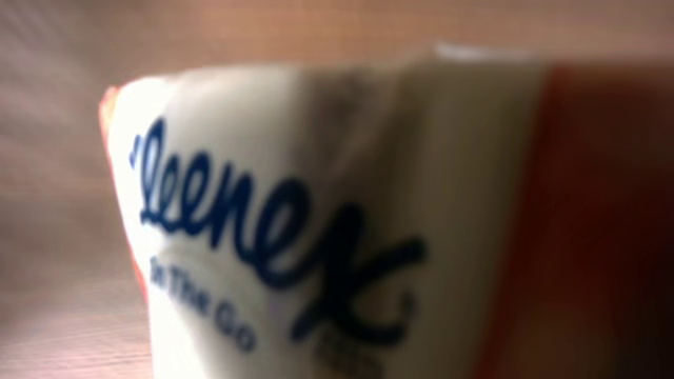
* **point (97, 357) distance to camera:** 279 millimeters
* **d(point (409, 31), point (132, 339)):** 350 millimeters
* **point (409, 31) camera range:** 293 millimeters
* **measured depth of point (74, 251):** 270 millimeters
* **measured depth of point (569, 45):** 316 millimeters
